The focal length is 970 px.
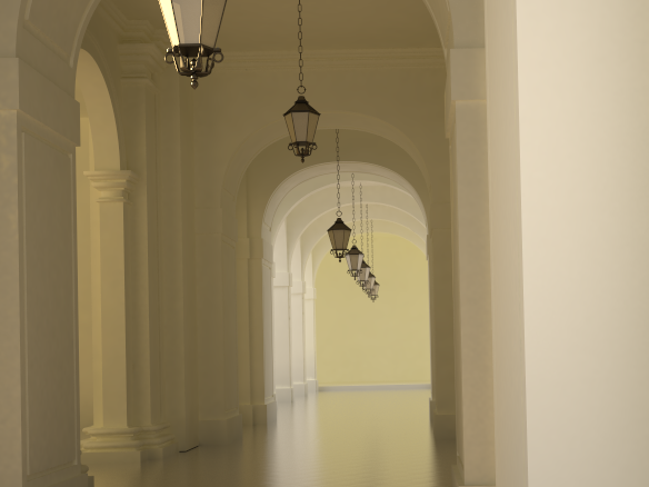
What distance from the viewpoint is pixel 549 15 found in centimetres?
352

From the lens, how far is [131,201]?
49.8 feet

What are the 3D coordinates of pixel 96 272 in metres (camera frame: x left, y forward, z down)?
(3.42, 15.10, 0.47)

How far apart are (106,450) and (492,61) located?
36.8 ft

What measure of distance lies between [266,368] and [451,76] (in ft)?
46.1

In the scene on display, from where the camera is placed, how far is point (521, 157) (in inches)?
137

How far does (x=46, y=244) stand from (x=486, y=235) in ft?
12.7

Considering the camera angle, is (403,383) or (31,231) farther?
(403,383)

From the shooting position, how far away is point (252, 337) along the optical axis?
69.2 feet

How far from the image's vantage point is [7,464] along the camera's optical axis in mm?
8083

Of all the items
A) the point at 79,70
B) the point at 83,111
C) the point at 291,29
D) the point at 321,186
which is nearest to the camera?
the point at 79,70

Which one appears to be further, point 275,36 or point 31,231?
point 275,36

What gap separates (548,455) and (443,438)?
13006 mm

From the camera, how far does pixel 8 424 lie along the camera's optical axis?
8118 millimetres

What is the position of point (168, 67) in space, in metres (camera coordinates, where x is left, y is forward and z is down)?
(2.46, 16.16, -2.78)

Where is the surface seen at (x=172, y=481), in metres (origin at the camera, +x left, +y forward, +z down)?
(1.83, 11.80, 2.89)

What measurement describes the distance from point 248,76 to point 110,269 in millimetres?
4385

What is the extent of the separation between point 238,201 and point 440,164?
610cm

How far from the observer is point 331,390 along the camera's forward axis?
37351 millimetres

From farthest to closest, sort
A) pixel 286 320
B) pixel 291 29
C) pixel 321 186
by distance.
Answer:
pixel 286 320 → pixel 321 186 → pixel 291 29

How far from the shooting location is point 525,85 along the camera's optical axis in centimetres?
350

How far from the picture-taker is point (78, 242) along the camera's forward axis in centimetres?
2165

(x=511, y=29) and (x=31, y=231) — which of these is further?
(x=31, y=231)
